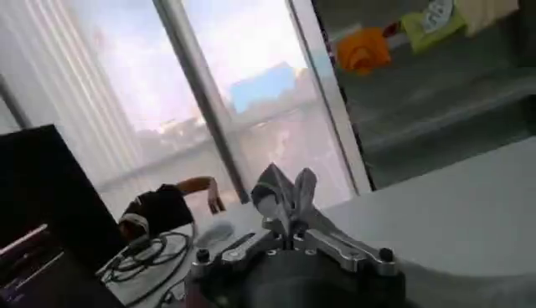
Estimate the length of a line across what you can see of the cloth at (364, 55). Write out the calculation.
Real span: about 15.6 cm
Edge pixels: (354, 33), (371, 70)
Apparent span = sqrt((371 - 354)^2 + (70 - 33)^2) = 41 px
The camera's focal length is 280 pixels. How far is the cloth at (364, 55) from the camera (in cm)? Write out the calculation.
Depth = focal length * real span / apparent span = 280 * 15.6 / 41 = 106.5 cm
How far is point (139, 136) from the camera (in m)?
1.85
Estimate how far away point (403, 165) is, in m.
1.50
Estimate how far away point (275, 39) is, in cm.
160.9
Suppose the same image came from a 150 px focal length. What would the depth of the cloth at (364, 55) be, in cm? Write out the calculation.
Depth = focal length * real span / apparent span = 150 * 15.6 / 41 = 57.1 cm
